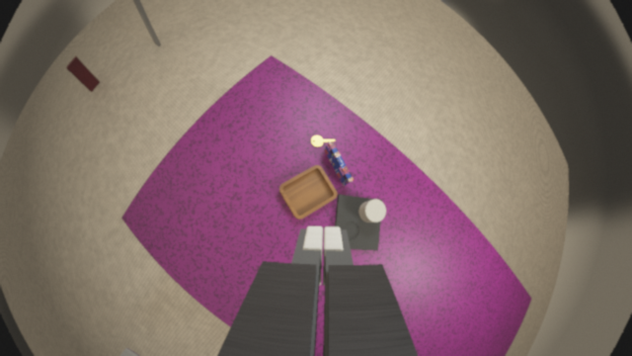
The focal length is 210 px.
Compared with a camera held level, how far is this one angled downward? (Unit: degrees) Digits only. 74
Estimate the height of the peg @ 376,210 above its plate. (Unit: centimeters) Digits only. 3.4
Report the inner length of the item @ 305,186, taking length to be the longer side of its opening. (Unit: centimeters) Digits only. 8.1
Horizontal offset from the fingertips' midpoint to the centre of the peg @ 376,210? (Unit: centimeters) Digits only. 15.6
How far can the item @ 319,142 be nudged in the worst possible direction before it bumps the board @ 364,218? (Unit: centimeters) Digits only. 10.7
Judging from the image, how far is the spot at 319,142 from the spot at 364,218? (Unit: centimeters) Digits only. 18.0
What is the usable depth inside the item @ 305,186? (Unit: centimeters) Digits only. 1.2
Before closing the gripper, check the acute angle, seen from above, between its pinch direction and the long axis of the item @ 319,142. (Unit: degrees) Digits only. 8
